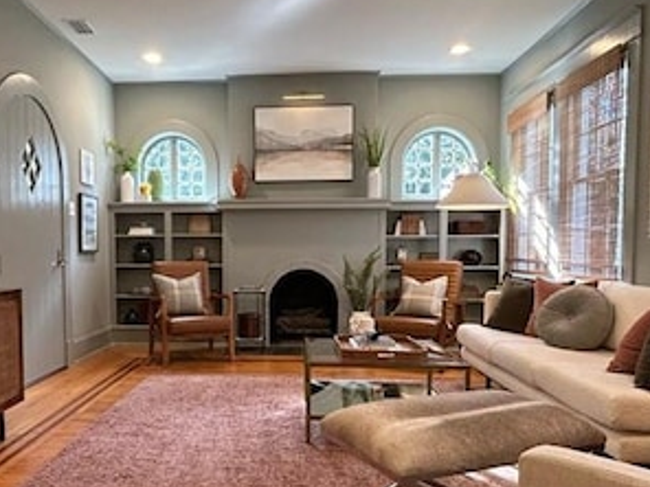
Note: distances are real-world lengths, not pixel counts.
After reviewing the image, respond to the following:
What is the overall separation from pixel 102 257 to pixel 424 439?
4947 millimetres

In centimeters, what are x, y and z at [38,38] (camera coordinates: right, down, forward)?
(-222, -156, 442)

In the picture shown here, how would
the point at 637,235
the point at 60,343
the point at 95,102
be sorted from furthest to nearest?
1. the point at 95,102
2. the point at 60,343
3. the point at 637,235

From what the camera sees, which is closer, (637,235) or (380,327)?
(637,235)

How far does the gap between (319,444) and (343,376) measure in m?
1.57

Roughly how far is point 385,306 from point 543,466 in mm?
5123

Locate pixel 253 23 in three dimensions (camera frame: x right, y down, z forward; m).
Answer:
(-0.60, -1.72, 4.76)

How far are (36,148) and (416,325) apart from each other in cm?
338

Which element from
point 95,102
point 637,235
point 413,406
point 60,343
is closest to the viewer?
point 413,406

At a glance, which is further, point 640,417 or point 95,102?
point 95,102

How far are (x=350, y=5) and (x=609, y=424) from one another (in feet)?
11.0

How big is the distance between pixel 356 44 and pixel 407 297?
2.28 metres

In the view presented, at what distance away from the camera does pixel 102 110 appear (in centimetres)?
594

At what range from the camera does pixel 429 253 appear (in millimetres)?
6525

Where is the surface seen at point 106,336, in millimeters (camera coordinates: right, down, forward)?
(-2318, 994, 5909)

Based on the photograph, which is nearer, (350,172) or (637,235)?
(637,235)

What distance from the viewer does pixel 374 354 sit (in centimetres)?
322

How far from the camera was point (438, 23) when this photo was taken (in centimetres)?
501

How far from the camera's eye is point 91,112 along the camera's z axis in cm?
559

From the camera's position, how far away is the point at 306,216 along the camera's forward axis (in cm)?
606

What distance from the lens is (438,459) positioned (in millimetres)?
1619

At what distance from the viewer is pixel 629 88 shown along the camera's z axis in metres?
4.09

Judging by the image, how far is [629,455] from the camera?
2.31 metres
